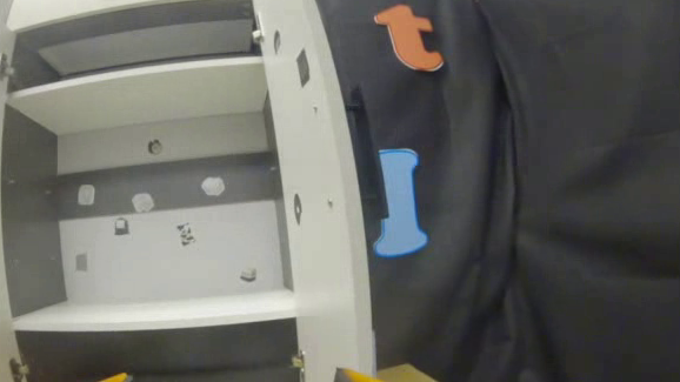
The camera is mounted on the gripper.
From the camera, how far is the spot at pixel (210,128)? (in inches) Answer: Estimated at 31.1 in.
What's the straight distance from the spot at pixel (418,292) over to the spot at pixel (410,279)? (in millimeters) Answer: About 49 mm apart.
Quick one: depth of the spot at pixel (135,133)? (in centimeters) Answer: The camera is 74.4 cm from the spot at pixel (135,133).
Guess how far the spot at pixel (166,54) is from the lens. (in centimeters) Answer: About 72.9 cm from the camera.
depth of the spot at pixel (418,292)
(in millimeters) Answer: The depth is 958 mm.
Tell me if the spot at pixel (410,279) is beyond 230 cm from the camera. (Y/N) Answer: N
